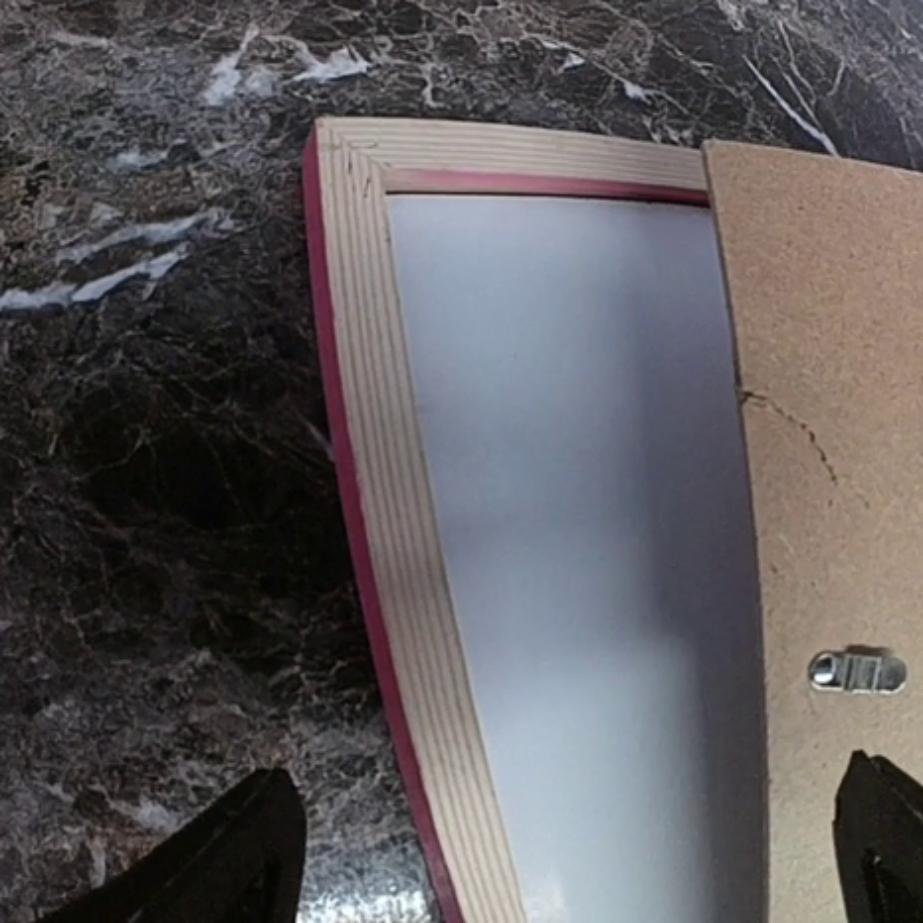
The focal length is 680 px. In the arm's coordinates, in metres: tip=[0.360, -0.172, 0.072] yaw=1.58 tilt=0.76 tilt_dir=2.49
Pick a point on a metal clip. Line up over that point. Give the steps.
Metal clip: pixel (856, 670)
Going straight down, the gripper lands at: (448, 736)
Error right in the image ≈ 0.075 m
Error up in the image ≈ 0.012 m
Image right, in the arm's axes = (cos(yaw), sin(yaw)) = (cos(1.58), sin(1.58)) = (-0.009, 1.000)
Image up, in the arm's axes = (-sin(yaw), cos(yaw)) = (-1.000, -0.009)
Move = error right · image right + error up · image up = 0.075 · (-0.009, 1.000) + 0.012 · (-1.000, -0.009) = (-0.013, 0.075) m
Goal = tip + move = (0.360, -0.172) + (-0.013, 0.075) = (0.347, -0.097) m
Distance to move = √((-0.013)² + 0.075²) = 0.076 m
Lined up before moving (within 0.02 m)? 0.076 ≥ 0.02, so no
